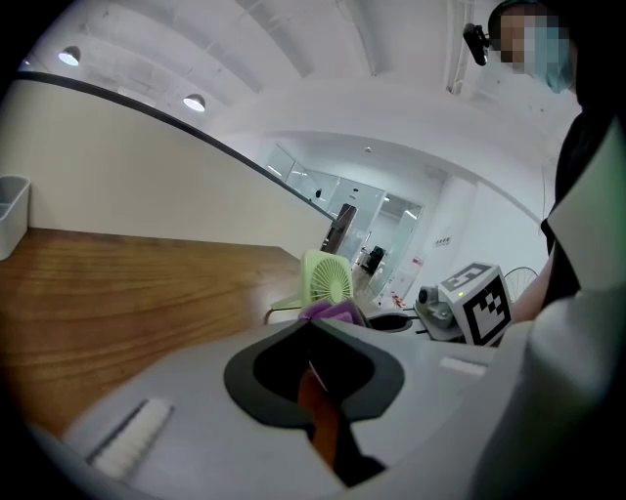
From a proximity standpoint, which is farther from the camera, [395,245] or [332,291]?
[395,245]

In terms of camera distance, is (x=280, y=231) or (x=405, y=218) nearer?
(x=280, y=231)

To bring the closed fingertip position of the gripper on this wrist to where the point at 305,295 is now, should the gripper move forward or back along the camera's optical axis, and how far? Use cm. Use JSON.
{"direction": "forward", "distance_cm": 7.4}

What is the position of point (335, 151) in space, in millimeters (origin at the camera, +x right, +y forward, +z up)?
(691, 3590, 2656)

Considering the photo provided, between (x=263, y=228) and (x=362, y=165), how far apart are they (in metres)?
3.821

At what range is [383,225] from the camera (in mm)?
3906

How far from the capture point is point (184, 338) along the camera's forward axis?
0.407 ft

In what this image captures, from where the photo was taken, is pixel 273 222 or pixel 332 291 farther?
pixel 273 222

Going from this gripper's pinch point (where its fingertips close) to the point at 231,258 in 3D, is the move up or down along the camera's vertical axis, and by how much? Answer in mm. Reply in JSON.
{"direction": "up", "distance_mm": 27}

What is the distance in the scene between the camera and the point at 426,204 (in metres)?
2.801

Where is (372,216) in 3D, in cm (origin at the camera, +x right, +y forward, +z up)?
(153.5, 348.7, 80.9)

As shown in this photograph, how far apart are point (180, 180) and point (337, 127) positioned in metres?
2.316

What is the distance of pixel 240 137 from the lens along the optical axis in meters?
2.886

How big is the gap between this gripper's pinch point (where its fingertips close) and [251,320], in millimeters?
155

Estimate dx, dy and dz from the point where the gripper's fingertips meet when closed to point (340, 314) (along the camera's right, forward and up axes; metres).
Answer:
(0.026, 0.045, -0.021)

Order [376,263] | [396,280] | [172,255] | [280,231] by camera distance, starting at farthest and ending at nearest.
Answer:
[376,263] → [396,280] → [280,231] → [172,255]

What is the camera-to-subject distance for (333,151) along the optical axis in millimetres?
3634

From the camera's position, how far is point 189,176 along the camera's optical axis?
0.271 m

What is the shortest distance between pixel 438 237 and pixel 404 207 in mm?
1746

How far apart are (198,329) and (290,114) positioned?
3.267 meters

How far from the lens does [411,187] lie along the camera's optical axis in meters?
2.960

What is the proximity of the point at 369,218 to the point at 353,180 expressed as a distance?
1087 mm

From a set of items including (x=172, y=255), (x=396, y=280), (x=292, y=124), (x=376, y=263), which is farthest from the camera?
(x=376, y=263)

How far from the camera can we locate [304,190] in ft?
13.874

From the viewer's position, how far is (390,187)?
10.541ft

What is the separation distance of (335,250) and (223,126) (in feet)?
15.201

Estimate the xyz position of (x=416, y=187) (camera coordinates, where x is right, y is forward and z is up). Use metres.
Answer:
(2.480, 2.900, 1.430)
